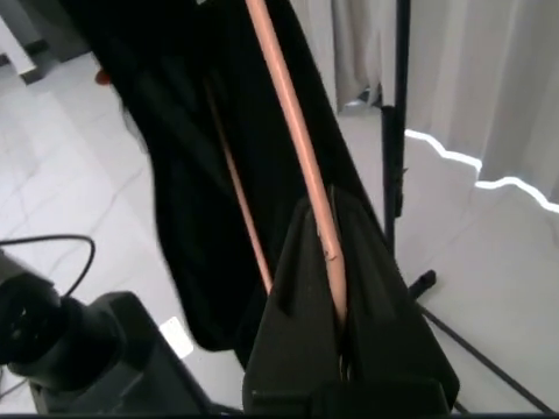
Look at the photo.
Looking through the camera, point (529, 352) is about one thousand nineteen millimetres away.
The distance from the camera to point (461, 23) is one thousand two hundred twelve millimetres.
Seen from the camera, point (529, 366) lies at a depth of nine hundred ninety-eight millimetres.
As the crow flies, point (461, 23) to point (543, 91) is three hundred forty millimetres.
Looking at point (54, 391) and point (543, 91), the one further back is point (543, 91).
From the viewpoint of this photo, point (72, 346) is three hundred eighty-two millimetres away.
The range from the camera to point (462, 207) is one thousand three hundred ninety-one millimetres.
